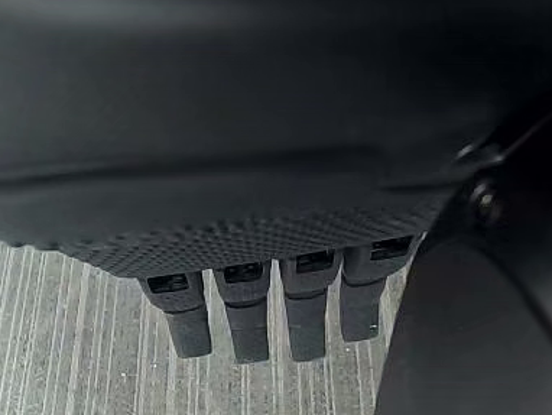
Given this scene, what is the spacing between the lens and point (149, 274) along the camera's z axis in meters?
0.09

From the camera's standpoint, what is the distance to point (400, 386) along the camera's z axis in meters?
0.07

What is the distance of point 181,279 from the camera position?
11.5 centimetres

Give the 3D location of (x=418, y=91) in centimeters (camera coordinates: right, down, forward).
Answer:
(1.7, -1.4, 5.6)

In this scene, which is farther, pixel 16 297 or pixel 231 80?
pixel 16 297

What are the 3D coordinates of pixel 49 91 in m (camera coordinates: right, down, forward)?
(-0.026, -0.013, 0.051)

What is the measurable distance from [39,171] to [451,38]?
0.05 metres

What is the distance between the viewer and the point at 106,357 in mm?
602

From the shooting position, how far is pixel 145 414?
0.57 m

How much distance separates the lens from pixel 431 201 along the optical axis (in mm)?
70

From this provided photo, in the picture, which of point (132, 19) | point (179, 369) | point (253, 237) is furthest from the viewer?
point (179, 369)

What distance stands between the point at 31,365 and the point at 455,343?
712mm

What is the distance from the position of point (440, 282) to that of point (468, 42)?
3.2 cm

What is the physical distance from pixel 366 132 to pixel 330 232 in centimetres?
2.4

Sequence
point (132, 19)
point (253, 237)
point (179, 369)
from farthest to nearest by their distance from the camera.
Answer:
1. point (179, 369)
2. point (253, 237)
3. point (132, 19)

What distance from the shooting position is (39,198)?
60 millimetres

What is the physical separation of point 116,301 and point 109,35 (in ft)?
2.09

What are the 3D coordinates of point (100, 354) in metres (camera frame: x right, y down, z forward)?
(-0.255, 0.214, 0.604)

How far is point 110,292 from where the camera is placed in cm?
63.0

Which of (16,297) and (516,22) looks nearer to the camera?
(516,22)

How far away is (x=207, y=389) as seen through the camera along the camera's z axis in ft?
1.87

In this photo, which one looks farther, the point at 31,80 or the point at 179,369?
the point at 179,369

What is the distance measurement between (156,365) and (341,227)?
585 millimetres
